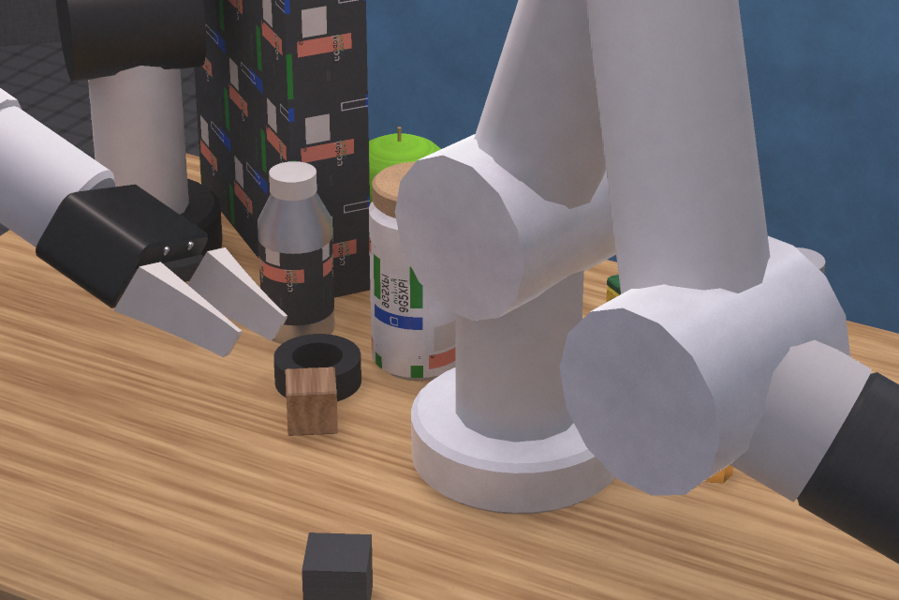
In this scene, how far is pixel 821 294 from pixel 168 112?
1.868 ft

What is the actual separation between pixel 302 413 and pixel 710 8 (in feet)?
1.345

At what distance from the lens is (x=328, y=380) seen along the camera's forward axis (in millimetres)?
1334

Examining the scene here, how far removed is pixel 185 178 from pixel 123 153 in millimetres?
57

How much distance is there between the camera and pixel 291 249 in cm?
139.5

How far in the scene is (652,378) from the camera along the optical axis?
1018 millimetres

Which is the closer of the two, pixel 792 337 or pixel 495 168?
pixel 792 337

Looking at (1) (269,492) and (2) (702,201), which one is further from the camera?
(1) (269,492)

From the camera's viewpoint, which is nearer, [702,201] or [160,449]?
[702,201]

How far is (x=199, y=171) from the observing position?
5.427 feet

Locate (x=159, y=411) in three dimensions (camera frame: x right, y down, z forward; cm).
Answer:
(-17.9, 6.9, 136.0)

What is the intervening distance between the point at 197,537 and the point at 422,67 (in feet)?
2.580

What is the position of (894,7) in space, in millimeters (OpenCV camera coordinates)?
(344, -226, 1699)

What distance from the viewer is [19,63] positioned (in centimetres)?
375.5

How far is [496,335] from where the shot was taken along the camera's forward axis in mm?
1235

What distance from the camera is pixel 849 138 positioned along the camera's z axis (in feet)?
5.798

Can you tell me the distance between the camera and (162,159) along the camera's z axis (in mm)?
1485
